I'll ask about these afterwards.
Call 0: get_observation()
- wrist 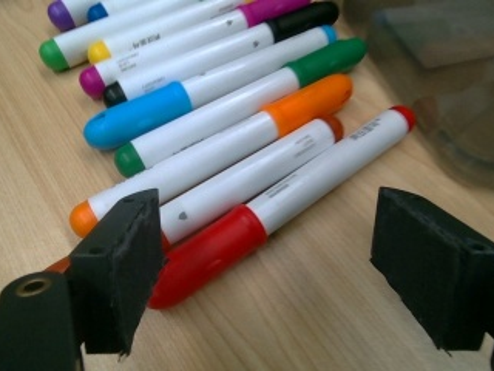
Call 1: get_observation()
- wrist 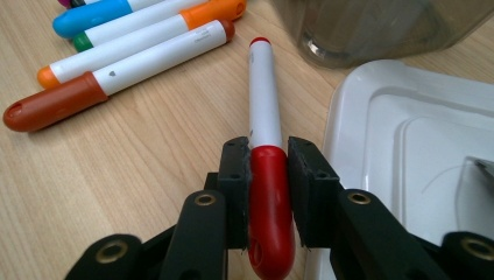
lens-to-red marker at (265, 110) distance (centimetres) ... 11.0
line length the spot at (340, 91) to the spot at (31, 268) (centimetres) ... 17.4
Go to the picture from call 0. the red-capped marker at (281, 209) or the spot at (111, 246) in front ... spot at (111, 246)
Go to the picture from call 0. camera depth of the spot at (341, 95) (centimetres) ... 15.5
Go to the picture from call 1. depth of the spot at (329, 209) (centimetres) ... 7.2
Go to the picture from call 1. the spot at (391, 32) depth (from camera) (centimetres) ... 13.7
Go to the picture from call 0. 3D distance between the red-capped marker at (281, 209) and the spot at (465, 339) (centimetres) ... 7.0
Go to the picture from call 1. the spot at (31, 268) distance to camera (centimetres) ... 10.9
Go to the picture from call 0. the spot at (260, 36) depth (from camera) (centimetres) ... 17.0
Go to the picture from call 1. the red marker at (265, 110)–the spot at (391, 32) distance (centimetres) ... 8.8
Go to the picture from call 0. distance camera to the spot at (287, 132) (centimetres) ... 14.5
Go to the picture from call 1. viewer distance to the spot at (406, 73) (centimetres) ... 15.3
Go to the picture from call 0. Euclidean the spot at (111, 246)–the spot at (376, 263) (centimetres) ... 7.2
